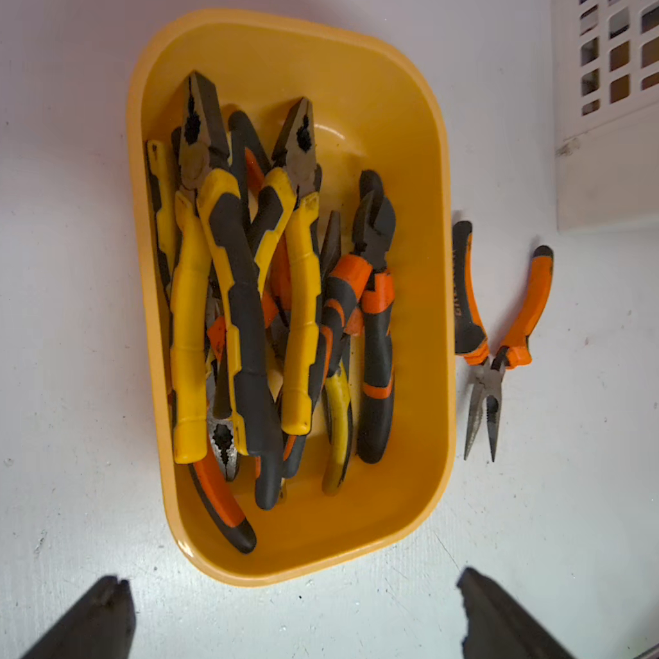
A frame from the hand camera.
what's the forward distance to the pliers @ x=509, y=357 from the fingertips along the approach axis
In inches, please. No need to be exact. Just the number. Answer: 9
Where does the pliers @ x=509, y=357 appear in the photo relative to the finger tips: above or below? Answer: above
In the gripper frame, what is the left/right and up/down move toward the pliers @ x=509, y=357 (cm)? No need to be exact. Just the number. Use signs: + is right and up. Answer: [17, -6]
